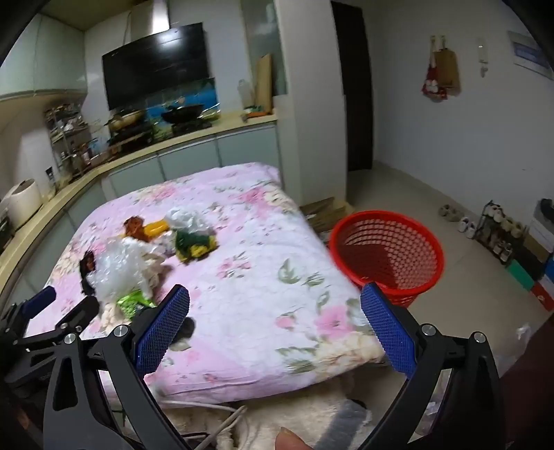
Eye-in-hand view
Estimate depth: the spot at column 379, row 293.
9 cm

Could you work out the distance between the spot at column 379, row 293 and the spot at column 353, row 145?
242 cm

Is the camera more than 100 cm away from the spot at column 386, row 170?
yes

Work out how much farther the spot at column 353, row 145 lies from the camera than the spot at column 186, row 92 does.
81 cm

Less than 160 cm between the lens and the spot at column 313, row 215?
yes

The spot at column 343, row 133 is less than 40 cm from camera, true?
no

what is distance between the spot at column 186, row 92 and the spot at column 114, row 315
172 cm

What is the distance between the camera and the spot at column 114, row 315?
23 cm

